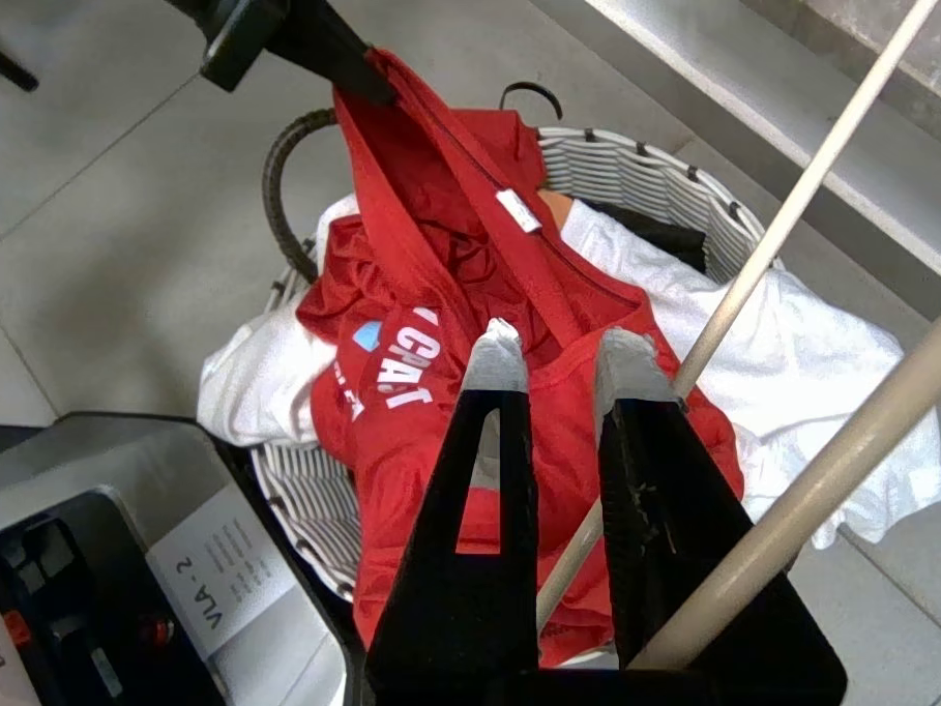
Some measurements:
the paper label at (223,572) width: 10 centimetres
